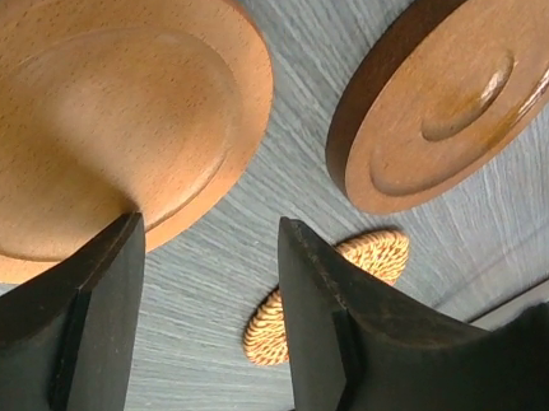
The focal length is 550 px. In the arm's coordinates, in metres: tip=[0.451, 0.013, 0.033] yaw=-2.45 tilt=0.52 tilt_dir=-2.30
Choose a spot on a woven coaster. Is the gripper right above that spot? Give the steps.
Woven coaster: at (377, 250)
Going straight down, the gripper lands at: (190, 201)
Error right in the image ≈ 0.095 m
Error up in the image ≈ -0.093 m
Image right, in the arm's axes = (cos(yaw), sin(yaw)) = (cos(-2.45), sin(-2.45)) = (-0.770, -0.638)
Image up, in the arm's axes = (-sin(yaw), cos(yaw)) = (0.638, -0.770)
Move = error right × image right + error up × image up = 0.095 × (-0.770, -0.638) + (-0.093) × (0.638, -0.770) = (-0.132, 0.011) m
New position = tip + move = (0.451, 0.013) + (-0.132, 0.011) = (0.319, 0.024) m
Length of the move = √((-0.132)² + 0.011²) = 0.132 m
Lined up (within 0.02 m)? 0.132 ≥ 0.02, so no
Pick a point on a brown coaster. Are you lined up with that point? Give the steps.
Brown coaster: at (466, 65)
Going straight down, the gripper lands at: (190, 201)
Error right in the image ≈ 0.100 m
Error up in the image ≈ 0.014 m
Image right, in the arm's axes = (cos(yaw), sin(yaw)) = (cos(-2.45), sin(-2.45)) = (-0.770, -0.638)
Image up, in the arm's axes = (-sin(yaw), cos(yaw)) = (0.638, -0.770)
Move = error right × image right + error up × image up = 0.100 × (-0.770, -0.638) + 0.014 × (0.638, -0.770) = (-0.068, -0.075) m
New position = tip + move = (0.451, 0.013) + (-0.068, -0.075) = (0.383, -0.062) m
Length of the move = √((-0.068)² + (-0.075)²) = 0.101 m
Lined up (within 0.02 m)? 0.101 ≥ 0.02, so no
